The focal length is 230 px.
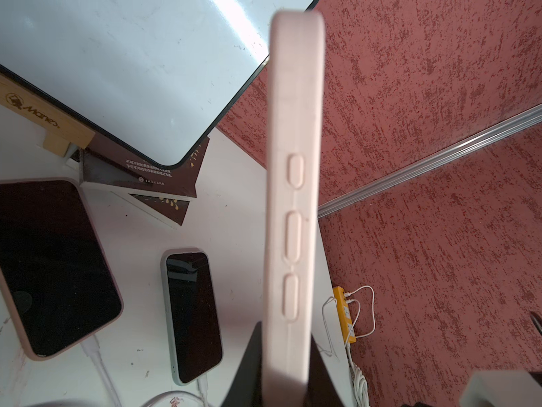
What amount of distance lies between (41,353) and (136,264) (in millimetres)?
107

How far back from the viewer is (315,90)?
0.047m

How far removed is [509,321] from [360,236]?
429 mm

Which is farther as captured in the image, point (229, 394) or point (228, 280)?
point (228, 280)

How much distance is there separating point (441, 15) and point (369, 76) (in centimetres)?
15.1

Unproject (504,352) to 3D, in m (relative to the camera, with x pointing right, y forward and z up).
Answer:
(0.569, 0.527, -0.339)

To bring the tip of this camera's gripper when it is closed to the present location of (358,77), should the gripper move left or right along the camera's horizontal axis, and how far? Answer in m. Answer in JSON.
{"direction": "right", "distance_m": 0.195}

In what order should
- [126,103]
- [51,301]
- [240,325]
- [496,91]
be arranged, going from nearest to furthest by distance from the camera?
1. [51,301]
2. [126,103]
3. [240,325]
4. [496,91]

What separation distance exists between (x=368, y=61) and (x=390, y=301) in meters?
0.645

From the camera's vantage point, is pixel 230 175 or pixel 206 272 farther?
pixel 230 175

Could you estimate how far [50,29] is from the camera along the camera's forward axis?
20.6cm

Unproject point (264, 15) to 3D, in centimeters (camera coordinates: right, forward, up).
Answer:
(-0.7, 25.7, 20.0)

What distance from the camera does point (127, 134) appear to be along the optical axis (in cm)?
27.1

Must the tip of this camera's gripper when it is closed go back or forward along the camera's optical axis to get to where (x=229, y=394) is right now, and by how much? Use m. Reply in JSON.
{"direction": "back", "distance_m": 0.034}

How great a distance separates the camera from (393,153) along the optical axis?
73.5 centimetres

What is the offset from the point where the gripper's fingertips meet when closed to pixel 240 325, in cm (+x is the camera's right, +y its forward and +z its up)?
(-5.5, 29.1, -14.1)

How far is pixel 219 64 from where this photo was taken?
268mm

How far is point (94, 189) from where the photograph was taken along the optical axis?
28.2 cm

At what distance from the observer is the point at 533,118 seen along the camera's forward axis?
632 millimetres

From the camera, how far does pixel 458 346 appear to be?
0.580m

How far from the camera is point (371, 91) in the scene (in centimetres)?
53.8

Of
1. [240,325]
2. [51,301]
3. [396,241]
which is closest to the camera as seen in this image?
[51,301]

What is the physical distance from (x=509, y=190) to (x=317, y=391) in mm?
887

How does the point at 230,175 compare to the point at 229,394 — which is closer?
the point at 229,394

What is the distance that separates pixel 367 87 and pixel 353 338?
2.222ft

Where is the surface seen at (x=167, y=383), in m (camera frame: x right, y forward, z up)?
(-0.118, 0.269, -0.194)

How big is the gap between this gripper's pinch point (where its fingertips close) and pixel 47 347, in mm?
225
